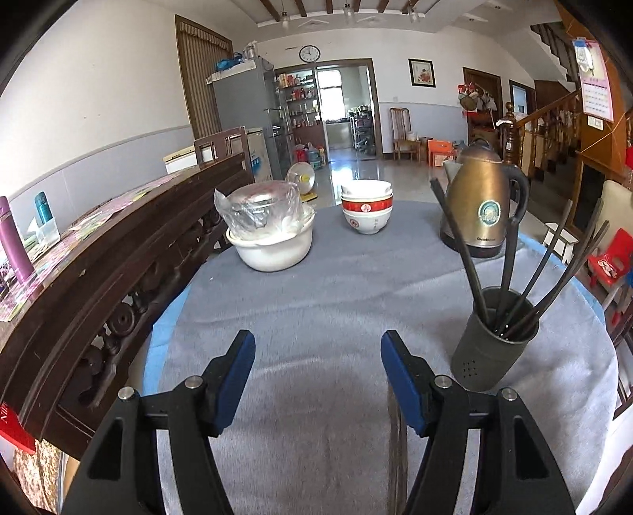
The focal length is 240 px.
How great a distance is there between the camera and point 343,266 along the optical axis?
0.455 meters

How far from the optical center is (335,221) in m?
0.624

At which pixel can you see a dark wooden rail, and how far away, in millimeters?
(118, 253), 313 millimeters

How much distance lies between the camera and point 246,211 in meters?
0.396

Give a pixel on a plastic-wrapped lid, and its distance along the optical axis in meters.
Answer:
[271,230], 0.412 meters

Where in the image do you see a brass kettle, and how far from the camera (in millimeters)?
(480, 210), 367 millimeters

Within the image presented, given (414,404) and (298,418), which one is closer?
(414,404)

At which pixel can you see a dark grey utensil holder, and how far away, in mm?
[494, 348], 171 mm

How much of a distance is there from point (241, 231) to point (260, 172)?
6.411ft

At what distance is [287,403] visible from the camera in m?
0.250

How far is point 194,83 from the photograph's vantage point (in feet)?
5.726

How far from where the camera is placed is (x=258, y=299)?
409 millimetres

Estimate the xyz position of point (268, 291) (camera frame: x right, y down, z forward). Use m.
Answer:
(-0.084, 0.034, 0.426)

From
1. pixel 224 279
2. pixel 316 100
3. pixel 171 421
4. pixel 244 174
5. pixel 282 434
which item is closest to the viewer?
pixel 171 421

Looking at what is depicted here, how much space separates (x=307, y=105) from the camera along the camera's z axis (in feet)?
11.981

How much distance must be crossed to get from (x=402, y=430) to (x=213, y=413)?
8.62 inches

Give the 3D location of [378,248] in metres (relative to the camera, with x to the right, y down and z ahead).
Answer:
(0.129, -0.049, 0.491)

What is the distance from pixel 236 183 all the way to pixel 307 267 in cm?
50.2

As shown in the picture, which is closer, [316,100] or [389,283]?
[389,283]

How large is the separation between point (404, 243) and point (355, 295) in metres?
0.190

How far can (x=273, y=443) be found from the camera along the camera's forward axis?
20.8 cm
